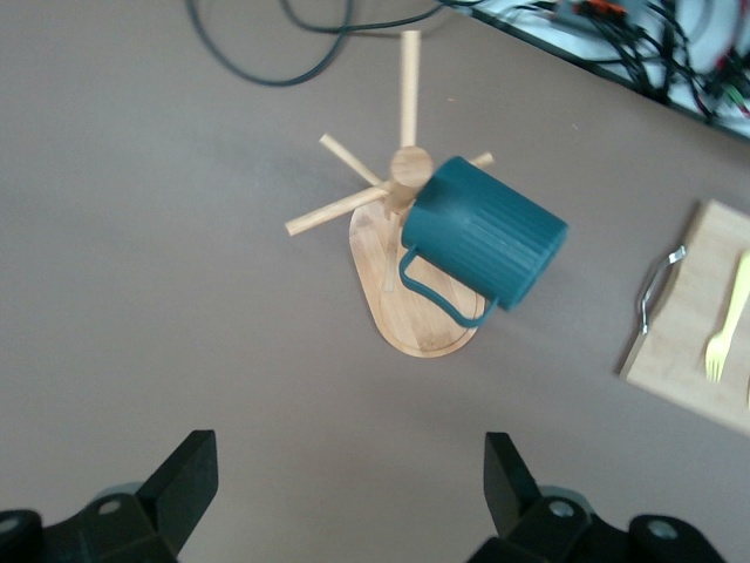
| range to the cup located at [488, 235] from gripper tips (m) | 0.195 |
